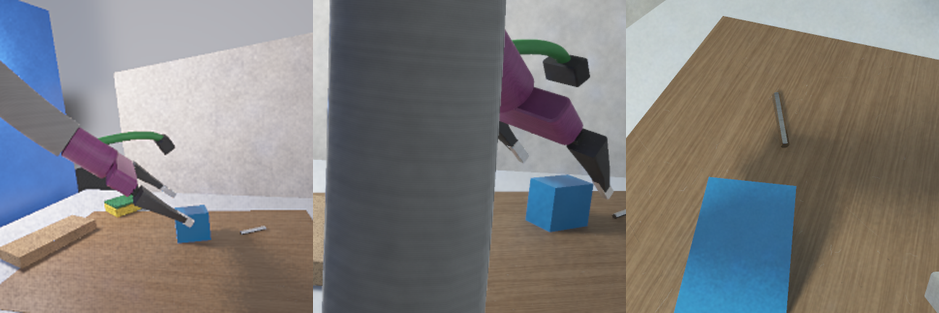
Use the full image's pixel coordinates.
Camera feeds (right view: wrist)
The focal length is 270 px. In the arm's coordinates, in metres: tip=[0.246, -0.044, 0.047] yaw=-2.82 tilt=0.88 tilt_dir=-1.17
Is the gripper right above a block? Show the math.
Block: at (740, 256)
Where the gripper would land if lowered straight down: (773, 288)
Gap right in the picture ≈ -0.013 m
Gap up in the picture ≈ 0.012 m
Picture right, in the arm's axes = (cos(yaw), sin(yaw)) = (cos(-2.82), sin(-2.82)) = (-0.949, -0.316)
Picture up, in the arm's axes = (-sin(yaw), cos(yaw)) = (0.316, -0.949)
Move = gap right * picture right + gap up * picture up = -0.013 * (-0.949, -0.316) + 0.012 * (0.316, -0.949) = (0.016, -0.007) m
Target = tip + move = (0.246, -0.044) + (0.016, -0.007) = (0.262, -0.051) m
Distance to move = sqrt(0.016^2 + (-0.007)^2) = 0.017 m
Lined up (within 0.02 m)? 0.017 < 0.02, so yes
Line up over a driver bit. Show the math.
Driver bit: at (780, 121)
Where the gripper would land if lowered straight down: (773, 288)
Gap right in the picture ≈ 0.009 m
Gap up in the picture ≈ 0.117 m
Picture right, in the arm's axes = (cos(yaw), sin(yaw)) = (cos(-2.82), sin(-2.82)) = (-0.949, -0.316)
Picture up, in the arm's axes = (-sin(yaw), cos(yaw)) = (0.316, -0.949)
Move = gap right * picture right + gap up * picture up = 0.009 * (-0.949, -0.316) + 0.117 * (0.316, -0.949) = (0.028, -0.114) m
Target = tip + move = (0.246, -0.044) + (0.028, -0.114) = (0.274, -0.158) m
Distance to move = sqrt(0.028^2 + (-0.114)^2) = 0.117 m
Lined up to begin with (within 0.02 m)? 0.117 >= 0.02, so no
